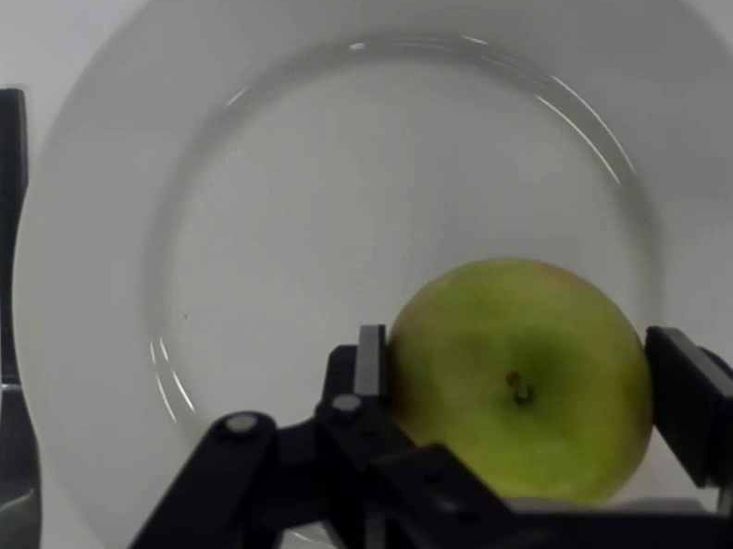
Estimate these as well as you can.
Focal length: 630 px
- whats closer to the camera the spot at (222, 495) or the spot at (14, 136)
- the spot at (222, 495)
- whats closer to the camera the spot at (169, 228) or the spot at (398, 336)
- the spot at (398, 336)
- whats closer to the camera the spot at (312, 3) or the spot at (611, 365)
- the spot at (611, 365)
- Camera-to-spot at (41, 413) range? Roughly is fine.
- around 22 cm
